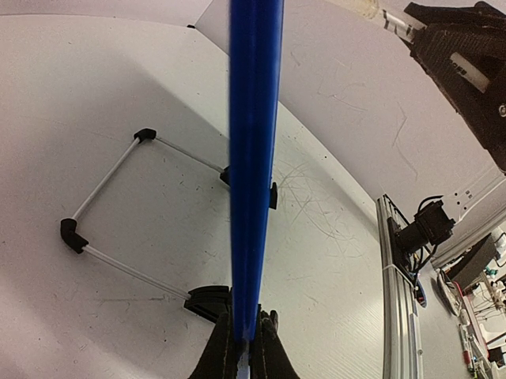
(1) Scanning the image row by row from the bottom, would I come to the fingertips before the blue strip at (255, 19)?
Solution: Yes.
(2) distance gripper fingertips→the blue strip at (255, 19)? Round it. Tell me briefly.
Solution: The distance from the fingertips to the blue strip at (255, 19) is 10cm.
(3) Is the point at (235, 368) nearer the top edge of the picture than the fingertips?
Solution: No.
